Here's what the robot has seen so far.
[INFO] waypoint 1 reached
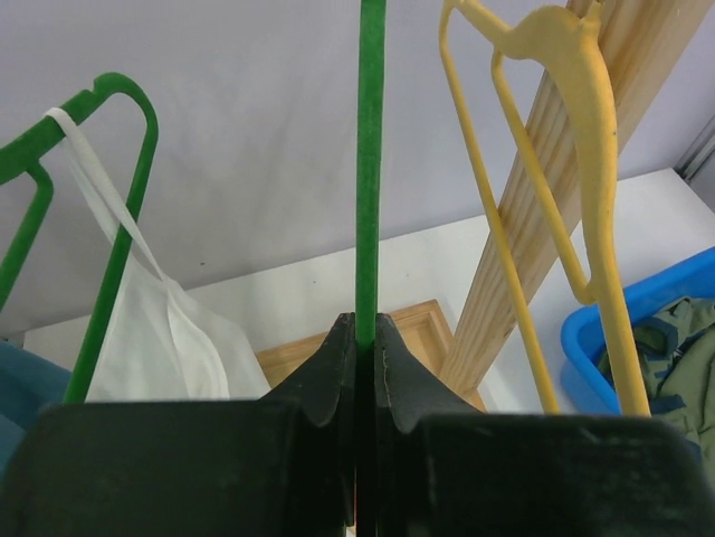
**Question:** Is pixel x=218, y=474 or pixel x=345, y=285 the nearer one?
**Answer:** Pixel x=218, y=474.

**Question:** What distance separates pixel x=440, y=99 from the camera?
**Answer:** 52.8 centimeters.

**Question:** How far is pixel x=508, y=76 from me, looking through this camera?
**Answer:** 53.3 centimeters.

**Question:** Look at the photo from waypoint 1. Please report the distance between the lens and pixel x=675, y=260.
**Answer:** 67.7 centimeters.

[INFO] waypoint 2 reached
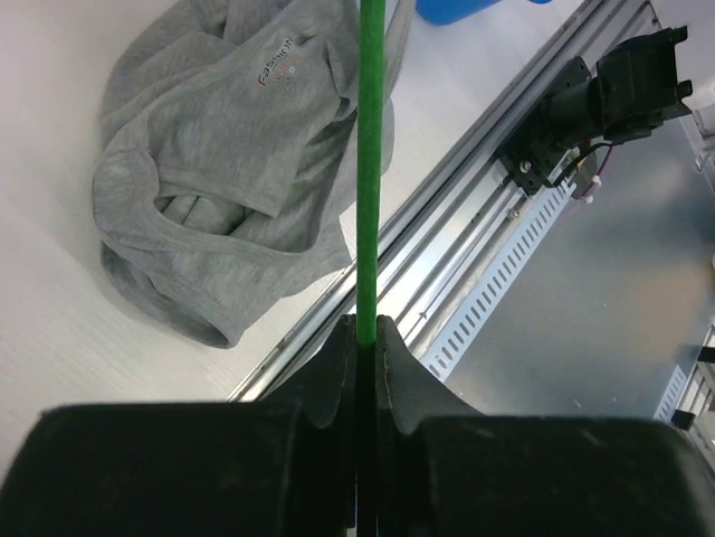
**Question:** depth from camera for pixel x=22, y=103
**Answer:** 27.4 centimeters.

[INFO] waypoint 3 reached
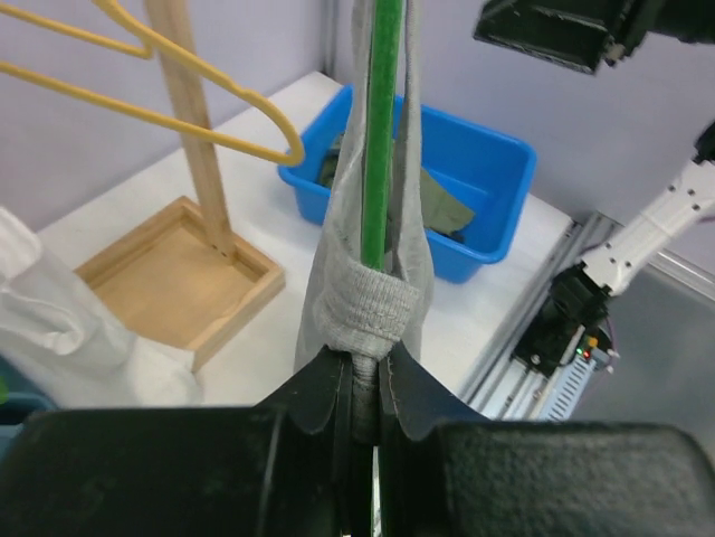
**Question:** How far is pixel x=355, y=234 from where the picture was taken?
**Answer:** 11.6 centimeters.

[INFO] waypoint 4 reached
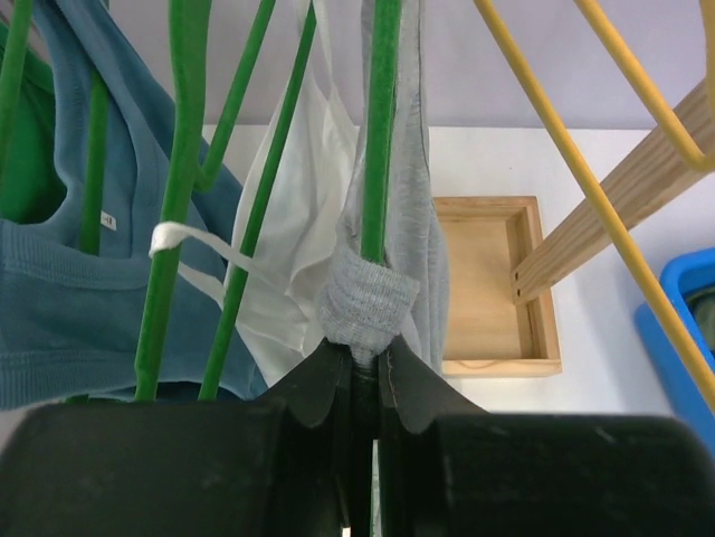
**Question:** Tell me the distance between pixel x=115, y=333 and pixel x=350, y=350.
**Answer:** 15.7 centimeters.

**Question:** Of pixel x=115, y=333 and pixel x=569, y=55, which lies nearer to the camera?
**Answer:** Pixel x=115, y=333.

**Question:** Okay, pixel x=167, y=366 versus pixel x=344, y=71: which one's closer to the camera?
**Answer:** Pixel x=167, y=366.

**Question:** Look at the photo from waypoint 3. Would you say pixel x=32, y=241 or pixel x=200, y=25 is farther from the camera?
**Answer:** Pixel x=200, y=25.

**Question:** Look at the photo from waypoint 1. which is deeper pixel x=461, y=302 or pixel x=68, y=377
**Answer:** Pixel x=461, y=302.

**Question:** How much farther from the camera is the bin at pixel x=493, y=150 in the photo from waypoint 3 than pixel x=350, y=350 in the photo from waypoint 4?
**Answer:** 72.5 centimeters.

